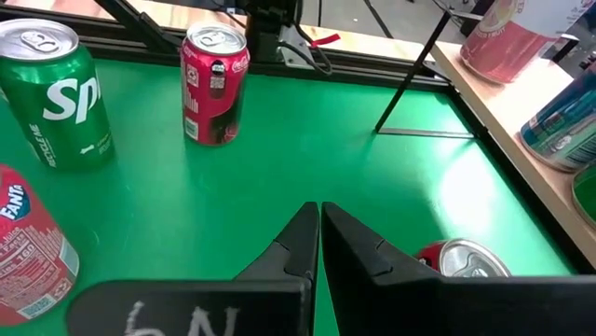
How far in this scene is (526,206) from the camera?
430 millimetres

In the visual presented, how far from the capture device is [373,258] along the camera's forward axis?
0.07m

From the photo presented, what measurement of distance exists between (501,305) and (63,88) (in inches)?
11.11

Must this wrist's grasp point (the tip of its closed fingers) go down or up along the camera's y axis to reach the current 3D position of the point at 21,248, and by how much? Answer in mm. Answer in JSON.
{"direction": "down", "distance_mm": 27}

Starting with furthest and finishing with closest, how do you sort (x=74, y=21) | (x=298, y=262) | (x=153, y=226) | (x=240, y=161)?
1. (x=74, y=21)
2. (x=240, y=161)
3. (x=153, y=226)
4. (x=298, y=262)

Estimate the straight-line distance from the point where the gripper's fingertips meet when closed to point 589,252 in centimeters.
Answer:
21.1

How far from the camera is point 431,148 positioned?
459mm

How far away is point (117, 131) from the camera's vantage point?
1.095ft

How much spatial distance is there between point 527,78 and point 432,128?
0.17m

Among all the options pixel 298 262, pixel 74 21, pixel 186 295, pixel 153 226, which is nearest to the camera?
pixel 186 295

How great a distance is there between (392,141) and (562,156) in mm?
227

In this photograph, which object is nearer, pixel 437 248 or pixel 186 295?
pixel 186 295

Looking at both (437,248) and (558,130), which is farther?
(558,130)

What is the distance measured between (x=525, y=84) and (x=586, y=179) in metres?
0.16

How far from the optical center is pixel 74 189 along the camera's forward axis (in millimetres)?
279

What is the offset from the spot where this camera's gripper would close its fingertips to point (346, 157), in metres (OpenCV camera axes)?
(0.056, -0.029, 0.290)

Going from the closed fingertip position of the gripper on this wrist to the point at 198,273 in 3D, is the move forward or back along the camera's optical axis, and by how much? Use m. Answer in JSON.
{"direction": "forward", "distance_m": 0.153}

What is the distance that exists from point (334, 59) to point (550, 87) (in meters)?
0.31

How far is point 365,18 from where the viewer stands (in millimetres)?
2758

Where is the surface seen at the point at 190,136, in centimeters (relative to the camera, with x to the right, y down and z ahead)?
(-12.0, -3.2, 34.3)

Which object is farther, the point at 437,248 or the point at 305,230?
the point at 437,248

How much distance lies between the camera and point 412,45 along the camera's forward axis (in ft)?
2.22

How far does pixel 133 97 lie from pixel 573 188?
0.44 m

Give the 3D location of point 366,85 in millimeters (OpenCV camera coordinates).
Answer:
(121, -137, 523)

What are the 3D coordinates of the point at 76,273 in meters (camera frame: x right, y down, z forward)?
(-0.168, 0.082, 0.229)

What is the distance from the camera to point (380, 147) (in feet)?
1.41

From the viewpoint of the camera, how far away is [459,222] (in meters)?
0.38
